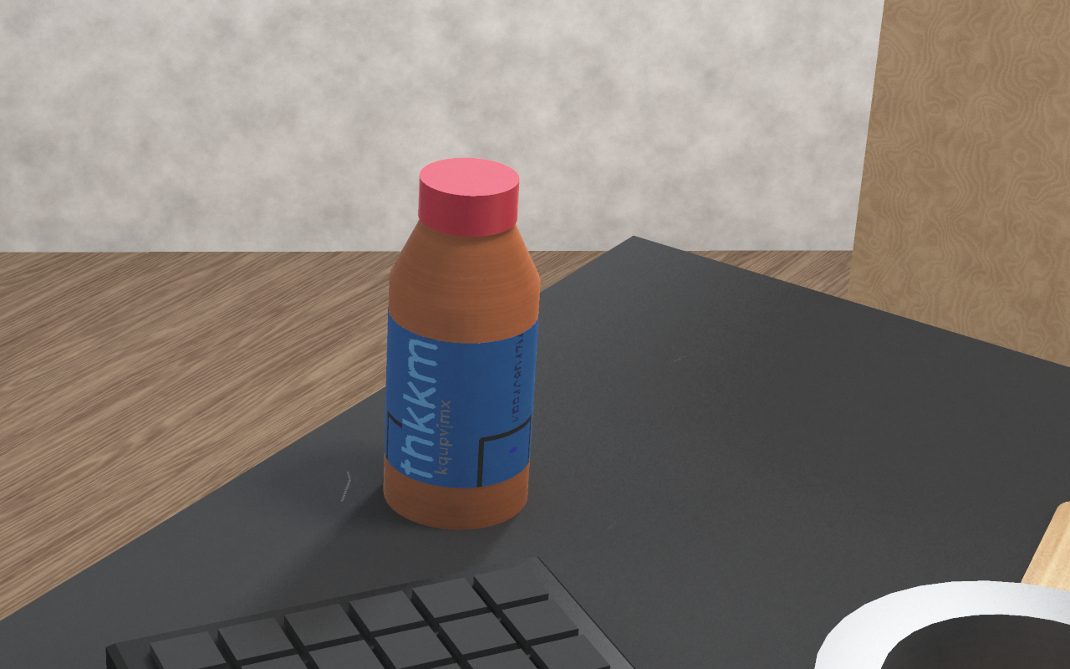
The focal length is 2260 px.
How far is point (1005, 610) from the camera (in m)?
0.586
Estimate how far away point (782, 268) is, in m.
3.072
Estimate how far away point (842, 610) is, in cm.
67.5
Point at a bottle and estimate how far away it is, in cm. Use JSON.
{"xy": [461, 352], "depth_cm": 67.7}
